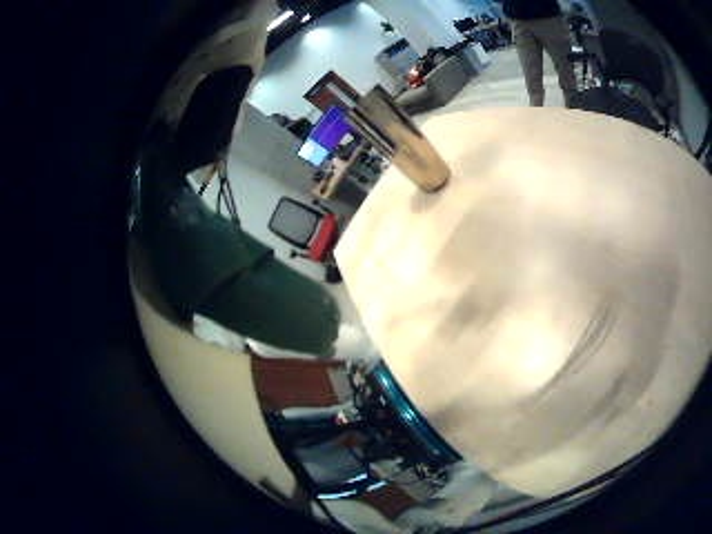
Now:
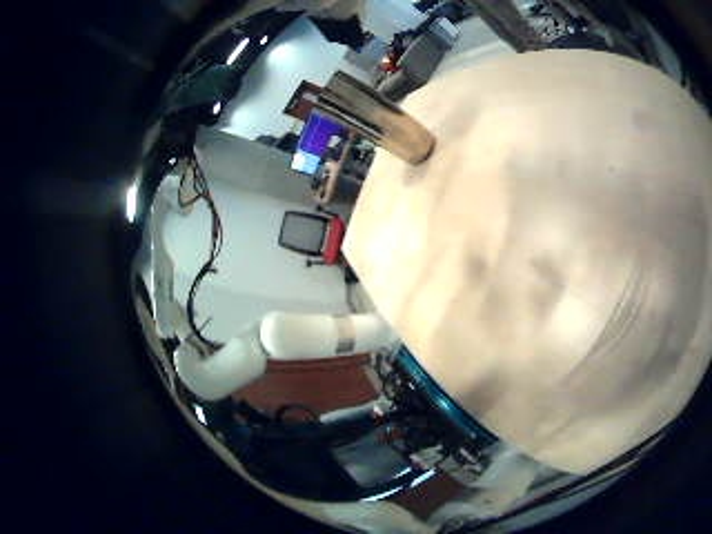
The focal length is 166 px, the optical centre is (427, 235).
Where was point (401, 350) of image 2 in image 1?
[378, 365]
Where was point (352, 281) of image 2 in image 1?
[332, 281]
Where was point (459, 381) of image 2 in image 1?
[430, 402]
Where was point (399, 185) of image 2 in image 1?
[406, 209]
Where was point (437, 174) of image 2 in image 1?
[446, 208]
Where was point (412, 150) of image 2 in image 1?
[426, 177]
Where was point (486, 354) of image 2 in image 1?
[461, 381]
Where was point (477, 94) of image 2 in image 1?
[497, 138]
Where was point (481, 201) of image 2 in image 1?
[482, 244]
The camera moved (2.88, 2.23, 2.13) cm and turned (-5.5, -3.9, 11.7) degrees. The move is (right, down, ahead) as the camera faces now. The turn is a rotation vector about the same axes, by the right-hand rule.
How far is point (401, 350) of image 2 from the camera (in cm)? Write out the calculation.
Same point in image 1: (378, 365)
Lens distortion: too large to triangulate
Depth by eye ≈ 37.9 cm
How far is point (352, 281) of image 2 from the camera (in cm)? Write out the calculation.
Same point in image 1: (332, 281)
Lens distortion: too large to triangulate
Depth by eye ≈ 194.3 cm
